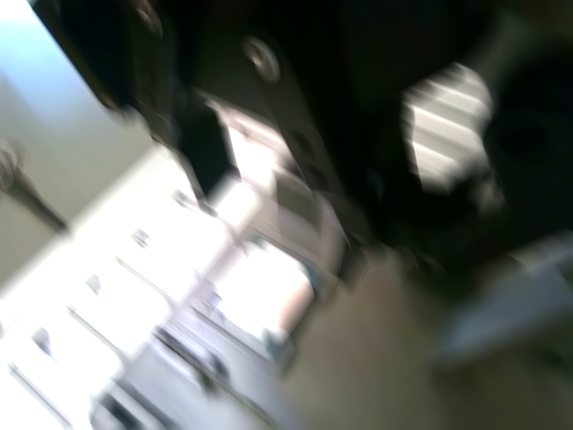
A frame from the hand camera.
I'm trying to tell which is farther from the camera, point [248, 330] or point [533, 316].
Point [248, 330].
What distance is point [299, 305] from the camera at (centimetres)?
20.1 cm.
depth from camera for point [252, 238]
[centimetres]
22.4 cm.
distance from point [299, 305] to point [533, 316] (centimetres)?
11.7 cm.
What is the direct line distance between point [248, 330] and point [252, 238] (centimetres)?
5.7 cm.
